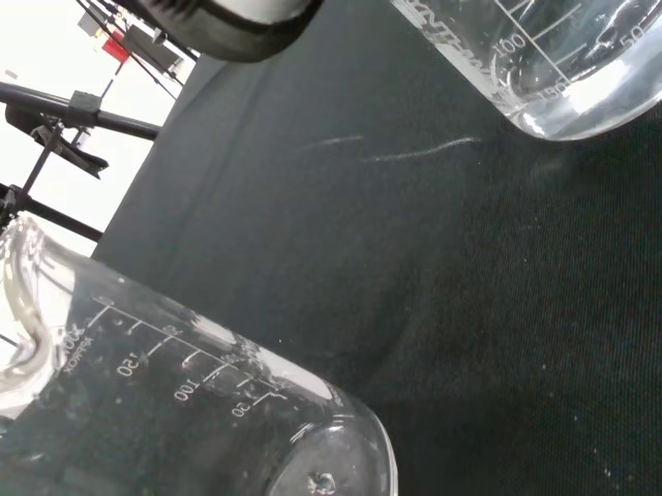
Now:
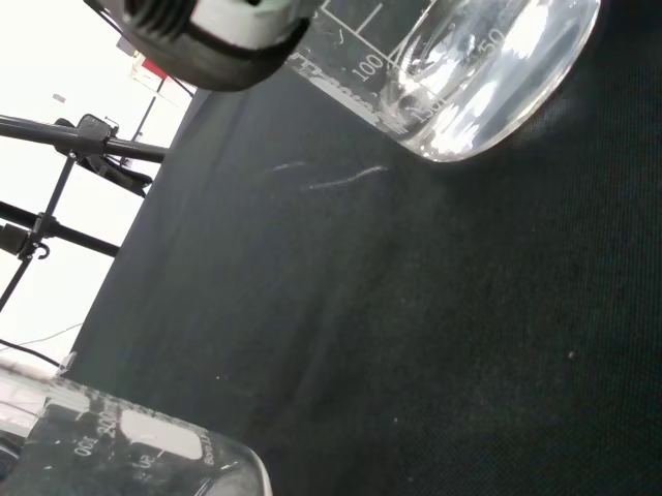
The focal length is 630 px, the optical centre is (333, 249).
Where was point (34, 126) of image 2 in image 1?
[21, 92]
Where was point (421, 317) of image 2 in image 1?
[554, 274]
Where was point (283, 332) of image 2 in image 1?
[365, 294]
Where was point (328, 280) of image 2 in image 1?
[418, 245]
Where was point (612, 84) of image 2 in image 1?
out of view
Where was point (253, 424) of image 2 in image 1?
[341, 381]
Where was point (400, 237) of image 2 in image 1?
[511, 202]
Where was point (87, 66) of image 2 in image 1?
[43, 42]
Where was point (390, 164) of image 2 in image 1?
[484, 136]
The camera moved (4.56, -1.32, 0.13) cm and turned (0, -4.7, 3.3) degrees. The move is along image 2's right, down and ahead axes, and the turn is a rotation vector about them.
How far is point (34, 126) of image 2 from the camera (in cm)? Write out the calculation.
Same point in image 1: (21, 92)
Lens distortion: small
Without the rotation = (21, 92) rotated by (0, 4.7, -3.3) degrees = (75, 114)
Disparity in x = 75 − 34 = 41 px
Pixels from centre = 75 − 333 = -258 px
Depth = (focal length × move right − pixels from centre × move ahead) / disparity = (630 × 4.56 − (-258) × 0.13) / 41 = (2872.8 − (-33.54)) / 41 = 2906.34 / 41 = 70.9 cm
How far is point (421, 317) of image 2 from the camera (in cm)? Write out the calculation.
Same point in image 1: (554, 274)
Lens distortion: small
Without the rotation = (554, 274) rotated by (0, 4.7, -3.3) degrees = (615, 260)
Disparity in x = 615 − 421 = 194 px
Pixels from centre = 615 − 333 = 282 px
Depth = (focal length × move right − pixels from centre × move ahead) / disparity = (630 × 4.56 − 282 × 0.13) / 194 = (2872.8 − 36.66) / 194 = 2836.14 / 194 = 14.6 cm
